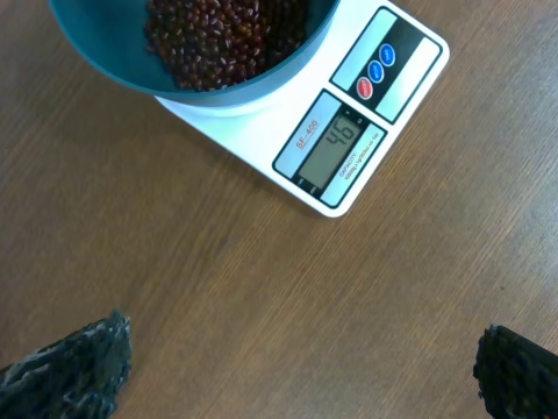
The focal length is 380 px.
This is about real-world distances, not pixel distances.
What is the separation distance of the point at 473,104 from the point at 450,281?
132 mm

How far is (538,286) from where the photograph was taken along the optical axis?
253 millimetres

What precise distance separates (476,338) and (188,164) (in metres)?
0.250

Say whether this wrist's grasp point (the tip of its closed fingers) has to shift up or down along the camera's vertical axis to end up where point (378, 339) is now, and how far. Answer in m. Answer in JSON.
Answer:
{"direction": "down", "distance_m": 0.060}

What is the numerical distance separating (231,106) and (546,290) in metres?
0.251

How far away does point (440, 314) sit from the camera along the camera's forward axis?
0.263 m

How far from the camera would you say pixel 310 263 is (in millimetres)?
281

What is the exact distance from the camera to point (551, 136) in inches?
10.20

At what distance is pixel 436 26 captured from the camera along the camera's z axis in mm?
279

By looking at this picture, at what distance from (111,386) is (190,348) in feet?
0.696

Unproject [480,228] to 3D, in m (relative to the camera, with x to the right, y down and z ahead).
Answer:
(0.147, 0.014, 0.263)

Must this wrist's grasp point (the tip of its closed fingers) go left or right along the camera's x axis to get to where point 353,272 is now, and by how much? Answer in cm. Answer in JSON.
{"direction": "right", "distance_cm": 4.9}

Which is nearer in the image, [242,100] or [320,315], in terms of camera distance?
[242,100]

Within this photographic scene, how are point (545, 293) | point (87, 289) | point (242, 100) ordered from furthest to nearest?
1. point (87, 289)
2. point (545, 293)
3. point (242, 100)

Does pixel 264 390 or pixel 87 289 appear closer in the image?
pixel 264 390

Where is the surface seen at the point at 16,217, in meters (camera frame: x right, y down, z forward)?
(-0.212, 0.006, 0.323)

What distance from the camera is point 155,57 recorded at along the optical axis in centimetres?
26.8

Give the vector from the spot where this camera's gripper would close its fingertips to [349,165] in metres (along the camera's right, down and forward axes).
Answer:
(0.043, -0.065, 0.171)

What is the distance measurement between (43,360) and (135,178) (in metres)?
0.251

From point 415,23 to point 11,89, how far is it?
33.1 centimetres

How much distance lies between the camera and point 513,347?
0.081 m

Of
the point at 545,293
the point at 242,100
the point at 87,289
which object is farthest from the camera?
the point at 87,289

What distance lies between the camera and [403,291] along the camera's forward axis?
0.268 meters

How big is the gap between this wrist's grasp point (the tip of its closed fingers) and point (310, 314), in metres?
0.189

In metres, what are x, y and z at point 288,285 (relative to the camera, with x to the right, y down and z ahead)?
(0.008, 0.057, 0.282)

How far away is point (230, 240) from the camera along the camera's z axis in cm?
29.2

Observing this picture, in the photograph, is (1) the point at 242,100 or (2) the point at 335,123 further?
(2) the point at 335,123
